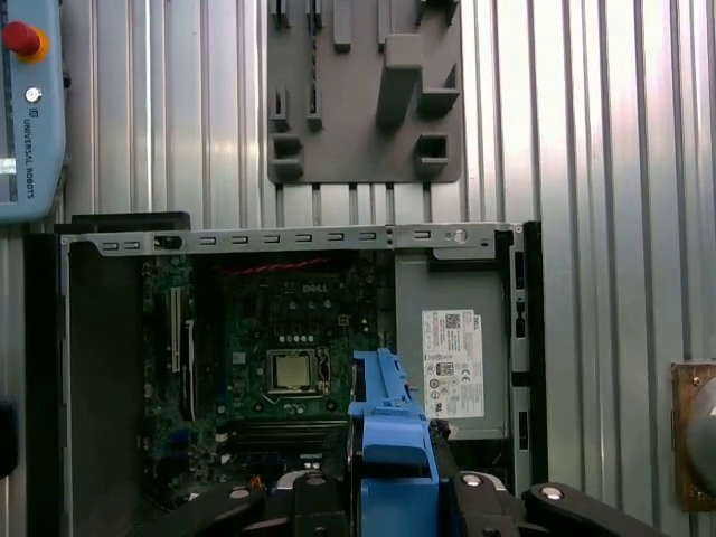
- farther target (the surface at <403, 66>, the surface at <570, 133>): The surface at <570, 133>
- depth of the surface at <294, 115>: 47 centimetres
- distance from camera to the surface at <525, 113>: 48 centimetres
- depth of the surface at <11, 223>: 45 centimetres
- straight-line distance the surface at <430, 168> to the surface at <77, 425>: 38 centimetres
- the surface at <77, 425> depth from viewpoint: 32 centimetres
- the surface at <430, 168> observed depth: 45 centimetres
